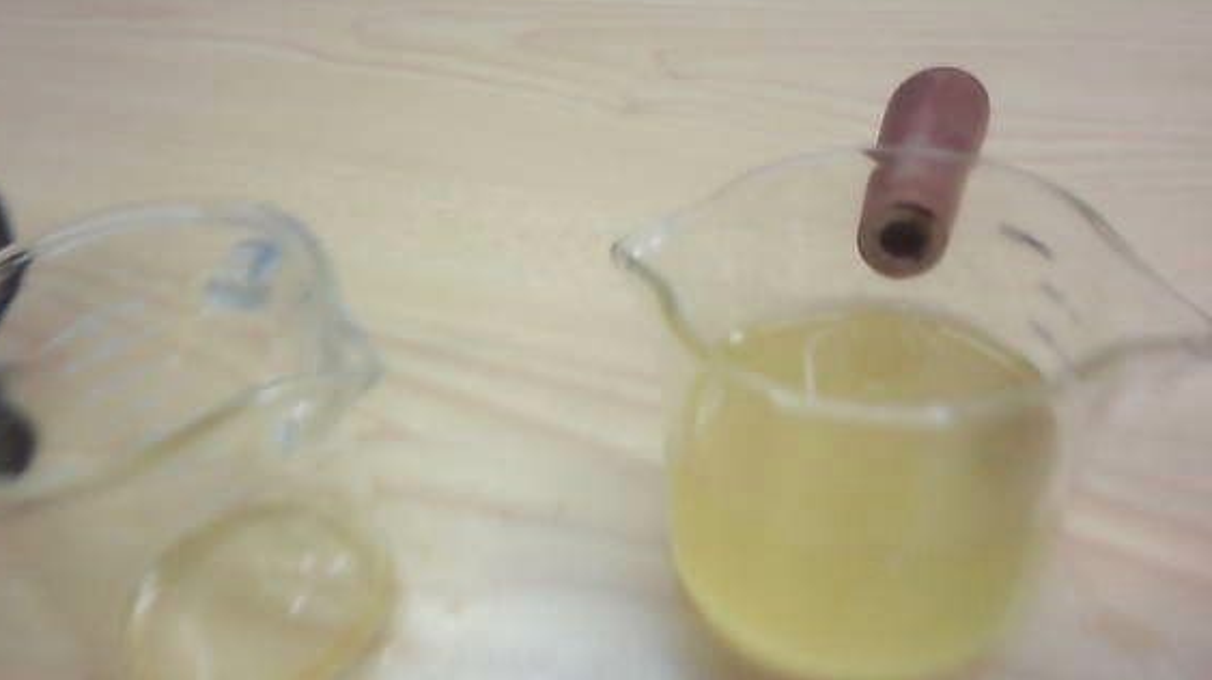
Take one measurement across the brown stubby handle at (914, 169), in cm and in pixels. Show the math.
Actual size ≈ 1.8 cm
Endpoints: (866, 152), (965, 187)
Size in pixels = √((965 − 866)² + (187 − 152)²) = 105 px
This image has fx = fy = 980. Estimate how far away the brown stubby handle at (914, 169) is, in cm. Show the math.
Depth = focal length × actual size / size in pixels = 980 × 1.8 / 105 = 16.8 cm
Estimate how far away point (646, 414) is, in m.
0.193
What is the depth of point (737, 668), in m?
0.151
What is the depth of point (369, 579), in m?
0.170
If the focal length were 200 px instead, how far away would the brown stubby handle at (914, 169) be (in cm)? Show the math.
Depth = focal length × actual size / size in pixels = 200 × 1.8 / 105 = 3.4 cm
